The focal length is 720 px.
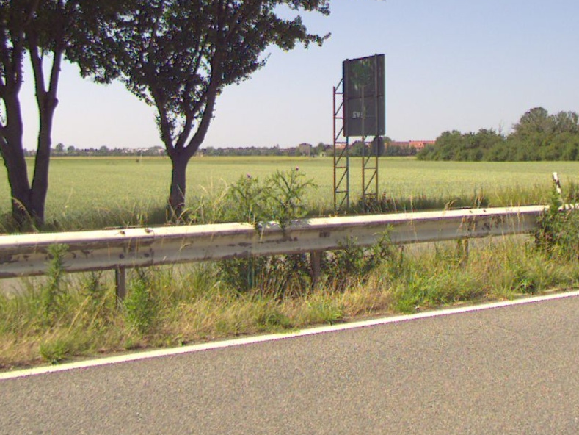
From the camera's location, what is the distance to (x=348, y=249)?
7.62 meters

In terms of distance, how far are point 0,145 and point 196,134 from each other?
17.4 feet

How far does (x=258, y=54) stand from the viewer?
20.3 m

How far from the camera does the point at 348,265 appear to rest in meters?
7.30

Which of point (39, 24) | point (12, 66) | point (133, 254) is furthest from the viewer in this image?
point (39, 24)

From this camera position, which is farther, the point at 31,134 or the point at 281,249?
the point at 31,134

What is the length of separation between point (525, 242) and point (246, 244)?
3.57 meters

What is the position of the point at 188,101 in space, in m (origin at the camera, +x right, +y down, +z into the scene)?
(-2.96, -3.26, 20.91)

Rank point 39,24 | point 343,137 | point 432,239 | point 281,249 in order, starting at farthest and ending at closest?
point 343,137, point 39,24, point 432,239, point 281,249

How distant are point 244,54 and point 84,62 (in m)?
5.64

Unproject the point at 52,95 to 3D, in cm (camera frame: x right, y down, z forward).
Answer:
(-669, -328, 1988)

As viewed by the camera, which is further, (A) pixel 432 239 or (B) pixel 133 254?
(A) pixel 432 239

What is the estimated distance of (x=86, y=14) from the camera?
719 inches

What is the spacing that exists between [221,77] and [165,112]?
254cm

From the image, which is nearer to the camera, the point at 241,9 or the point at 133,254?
the point at 133,254

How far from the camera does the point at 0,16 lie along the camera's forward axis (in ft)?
64.6

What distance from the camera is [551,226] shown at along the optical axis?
8581 mm

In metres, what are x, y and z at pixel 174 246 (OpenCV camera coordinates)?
(-1.00, 0.23, 6.23)

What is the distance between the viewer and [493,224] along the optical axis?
8336 mm

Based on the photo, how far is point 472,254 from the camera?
26.5 ft

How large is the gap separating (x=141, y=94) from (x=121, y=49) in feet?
9.12

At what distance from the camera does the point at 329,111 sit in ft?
71.6

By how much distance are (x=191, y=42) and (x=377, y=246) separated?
15.4 m
